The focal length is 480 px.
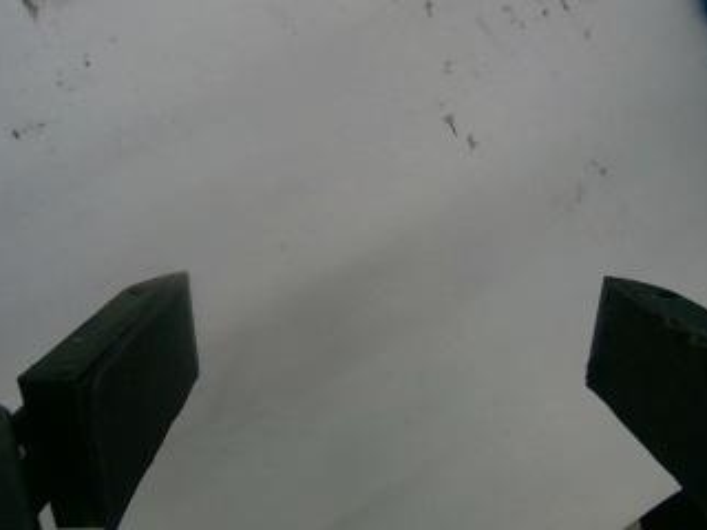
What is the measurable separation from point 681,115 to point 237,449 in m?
0.207

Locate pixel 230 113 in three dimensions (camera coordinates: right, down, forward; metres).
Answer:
(-0.041, -0.051, 0.158)

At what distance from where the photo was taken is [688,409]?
0.073m

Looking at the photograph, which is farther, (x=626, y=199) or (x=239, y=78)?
(x=626, y=199)

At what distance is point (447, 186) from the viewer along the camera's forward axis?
17.1cm

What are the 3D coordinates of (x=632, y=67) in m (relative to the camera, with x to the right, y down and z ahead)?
(0.108, -0.076, 0.186)

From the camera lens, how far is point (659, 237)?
0.185 m

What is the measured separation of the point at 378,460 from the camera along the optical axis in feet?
0.534

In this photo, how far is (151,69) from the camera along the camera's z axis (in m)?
0.154

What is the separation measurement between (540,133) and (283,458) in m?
0.147

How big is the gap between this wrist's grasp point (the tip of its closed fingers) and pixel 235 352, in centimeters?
6.7

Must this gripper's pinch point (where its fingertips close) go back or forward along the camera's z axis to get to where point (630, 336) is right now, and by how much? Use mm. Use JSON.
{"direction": "back", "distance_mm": 27}

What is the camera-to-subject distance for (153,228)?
15.3cm

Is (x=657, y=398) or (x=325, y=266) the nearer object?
(x=657, y=398)

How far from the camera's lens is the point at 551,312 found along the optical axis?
17.6 cm

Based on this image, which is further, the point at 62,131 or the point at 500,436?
the point at 500,436

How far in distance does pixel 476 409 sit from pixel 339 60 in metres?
0.131

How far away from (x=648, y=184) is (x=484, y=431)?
0.371 ft

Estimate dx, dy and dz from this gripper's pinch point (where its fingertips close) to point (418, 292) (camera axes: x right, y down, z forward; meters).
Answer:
(0.015, 0.003, 0.055)

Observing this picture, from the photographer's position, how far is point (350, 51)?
16.7 centimetres

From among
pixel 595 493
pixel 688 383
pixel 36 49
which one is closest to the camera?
pixel 688 383

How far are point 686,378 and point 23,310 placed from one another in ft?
0.554

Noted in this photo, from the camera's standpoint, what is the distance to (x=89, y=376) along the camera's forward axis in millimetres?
61

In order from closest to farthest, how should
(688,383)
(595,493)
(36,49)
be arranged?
(688,383) → (36,49) → (595,493)

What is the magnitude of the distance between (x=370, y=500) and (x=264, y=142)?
4.96 inches

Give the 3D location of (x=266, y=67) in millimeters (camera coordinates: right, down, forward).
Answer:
(-30, -67, 161)

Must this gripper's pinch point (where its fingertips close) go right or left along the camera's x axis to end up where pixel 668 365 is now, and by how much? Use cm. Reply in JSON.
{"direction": "right", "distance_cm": 4.2}
